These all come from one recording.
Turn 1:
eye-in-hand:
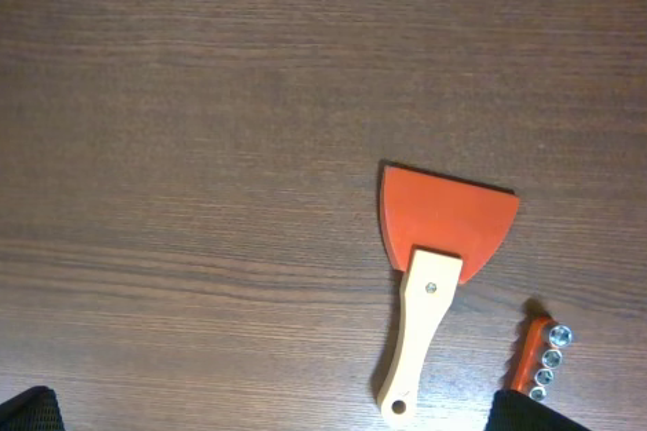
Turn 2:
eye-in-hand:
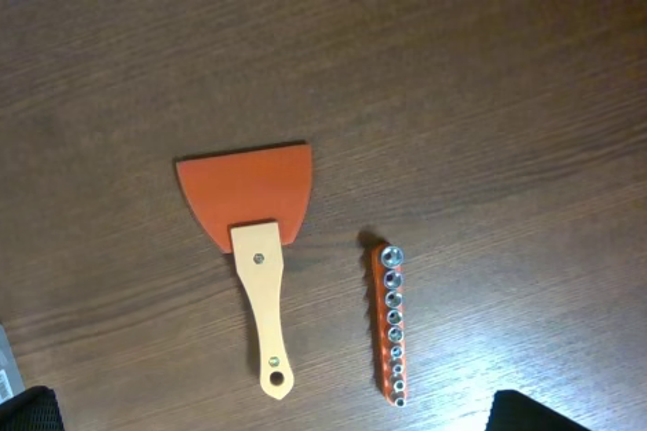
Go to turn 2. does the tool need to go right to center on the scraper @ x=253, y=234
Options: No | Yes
No
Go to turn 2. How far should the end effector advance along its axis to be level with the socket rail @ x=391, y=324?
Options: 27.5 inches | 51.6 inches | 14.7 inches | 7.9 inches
7.9 inches
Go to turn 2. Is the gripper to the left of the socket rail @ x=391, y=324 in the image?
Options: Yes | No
Yes
